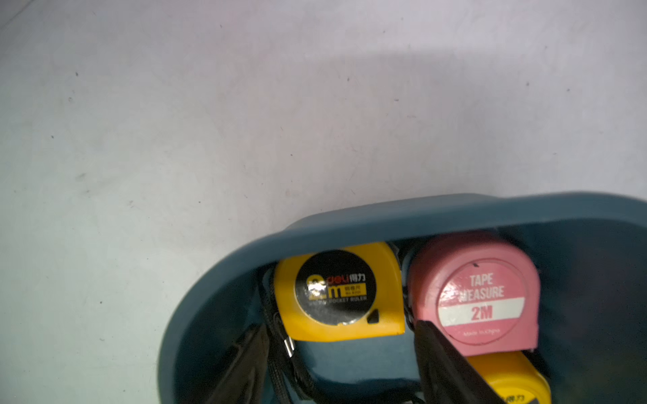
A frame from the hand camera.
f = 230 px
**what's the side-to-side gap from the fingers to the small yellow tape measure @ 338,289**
0.3 centimetres to the right

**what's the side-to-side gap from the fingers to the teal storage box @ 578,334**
11.1 centimetres to the right

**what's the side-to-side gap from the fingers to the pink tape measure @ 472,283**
6.4 centimetres to the right

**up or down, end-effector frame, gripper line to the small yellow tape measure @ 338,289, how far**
1.4 centimetres up

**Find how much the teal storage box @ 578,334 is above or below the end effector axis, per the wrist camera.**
0.8 centimetres down

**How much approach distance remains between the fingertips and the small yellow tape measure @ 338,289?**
about 0.7 centimetres

